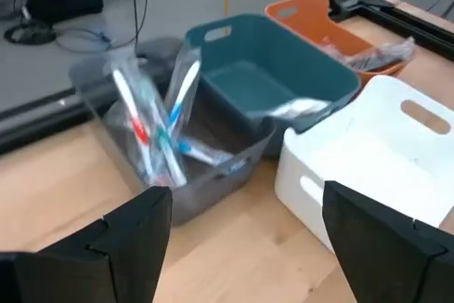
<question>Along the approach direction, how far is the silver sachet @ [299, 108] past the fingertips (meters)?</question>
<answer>0.229 m</answer>
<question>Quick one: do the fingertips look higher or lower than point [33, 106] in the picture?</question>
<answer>lower</answer>
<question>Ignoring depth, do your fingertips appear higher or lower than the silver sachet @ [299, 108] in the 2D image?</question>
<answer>lower</answer>
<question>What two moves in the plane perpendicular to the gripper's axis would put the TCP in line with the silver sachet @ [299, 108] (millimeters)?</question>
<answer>right: 78 mm, then down: 27 mm</answer>
